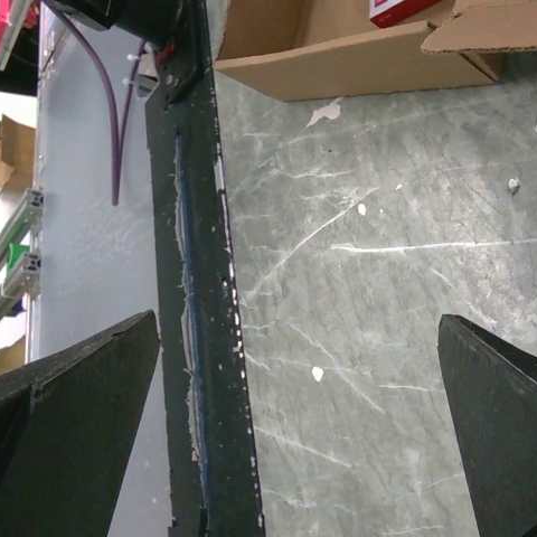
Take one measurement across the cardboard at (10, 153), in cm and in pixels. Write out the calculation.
True size ≈ 35.0 cm
Opposite edges: (7, 189), (14, 121)
Apparent size = √((14 - 7)² + (189 - 121)²) = 68 px
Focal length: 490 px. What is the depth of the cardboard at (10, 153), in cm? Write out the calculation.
Depth = focal length × true size / apparent size = 490 × 35.0 / 68 = 252.2 cm
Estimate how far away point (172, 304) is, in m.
0.443
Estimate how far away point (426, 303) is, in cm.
25.7
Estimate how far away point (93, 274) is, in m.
0.604
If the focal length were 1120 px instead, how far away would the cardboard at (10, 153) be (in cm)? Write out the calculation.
Depth = focal length × true size / apparent size = 1120 × 35.0 / 68 = 576.5 cm
